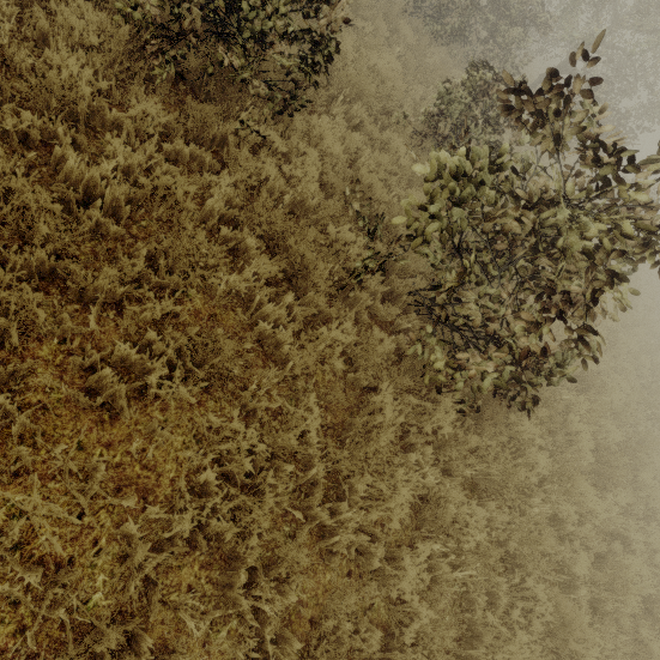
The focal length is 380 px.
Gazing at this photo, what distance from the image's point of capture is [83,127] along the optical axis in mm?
3636

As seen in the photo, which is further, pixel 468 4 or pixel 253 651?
pixel 468 4

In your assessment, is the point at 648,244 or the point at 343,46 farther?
the point at 343,46

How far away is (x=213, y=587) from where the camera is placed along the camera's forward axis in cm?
299

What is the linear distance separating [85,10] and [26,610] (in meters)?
5.19

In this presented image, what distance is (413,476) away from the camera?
171 inches

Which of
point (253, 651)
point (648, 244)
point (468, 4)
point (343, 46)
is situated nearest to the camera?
point (253, 651)

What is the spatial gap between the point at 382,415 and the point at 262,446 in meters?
1.61

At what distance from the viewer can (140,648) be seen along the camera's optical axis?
2.47 m

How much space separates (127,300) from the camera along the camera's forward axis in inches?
134

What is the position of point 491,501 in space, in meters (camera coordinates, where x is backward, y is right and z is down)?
(-5.03, 2.10, 2.22)

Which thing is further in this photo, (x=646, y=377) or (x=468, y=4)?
(x=646, y=377)

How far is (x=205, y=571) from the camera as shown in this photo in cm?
300

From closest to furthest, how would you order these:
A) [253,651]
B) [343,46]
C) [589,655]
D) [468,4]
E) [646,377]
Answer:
[253,651] → [589,655] → [343,46] → [468,4] → [646,377]

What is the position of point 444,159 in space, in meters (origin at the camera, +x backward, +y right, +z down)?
(-3.59, 1.09, -1.61)

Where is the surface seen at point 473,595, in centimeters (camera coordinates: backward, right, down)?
(-439, 162, 298)

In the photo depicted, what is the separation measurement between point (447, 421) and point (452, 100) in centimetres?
577

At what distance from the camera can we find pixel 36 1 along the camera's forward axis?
12.8 ft

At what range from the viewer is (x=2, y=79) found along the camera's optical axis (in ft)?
11.4

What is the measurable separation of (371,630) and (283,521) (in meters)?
1.24

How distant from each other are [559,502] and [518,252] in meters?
4.21

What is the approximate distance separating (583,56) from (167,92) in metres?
4.40

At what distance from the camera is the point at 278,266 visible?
4285 mm
